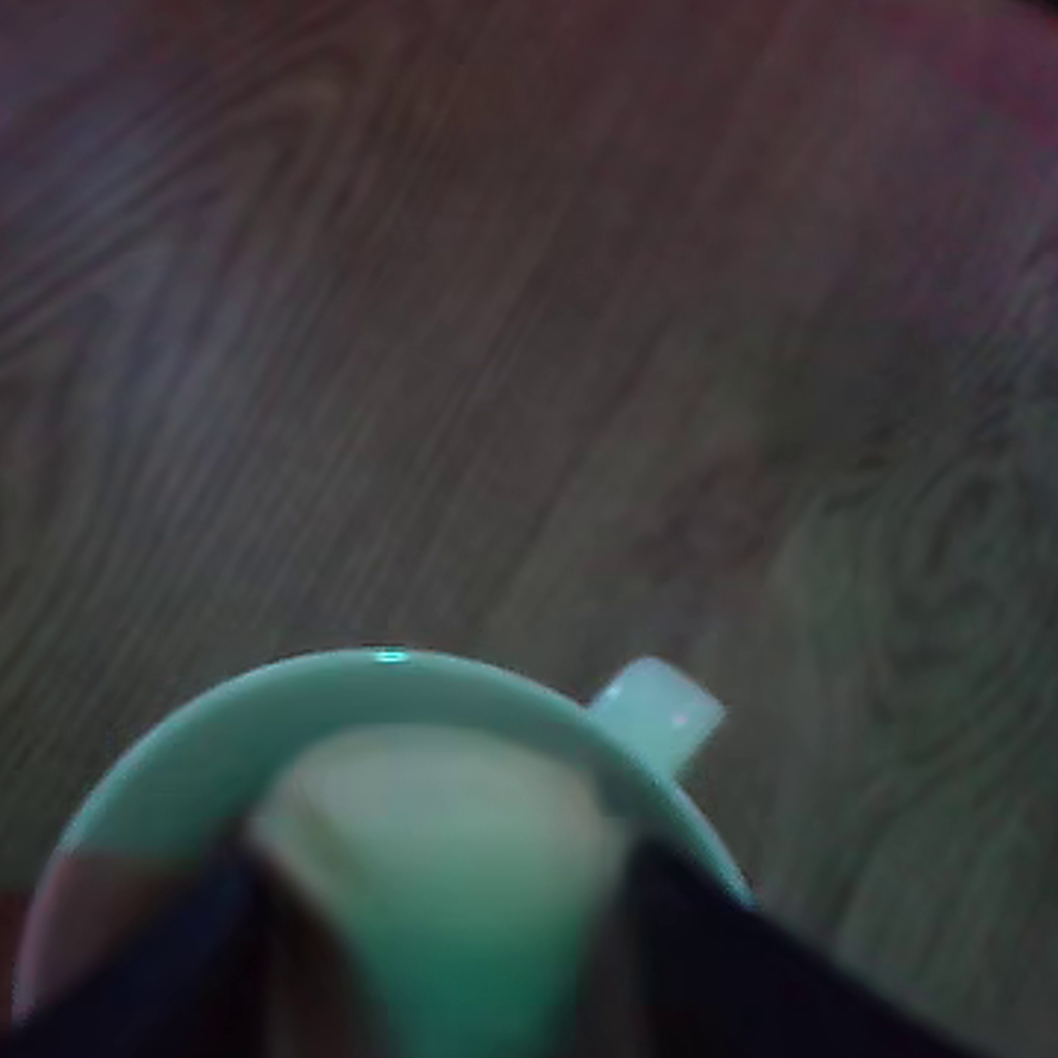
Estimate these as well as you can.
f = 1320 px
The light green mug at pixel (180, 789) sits 15.9 cm from the camera.
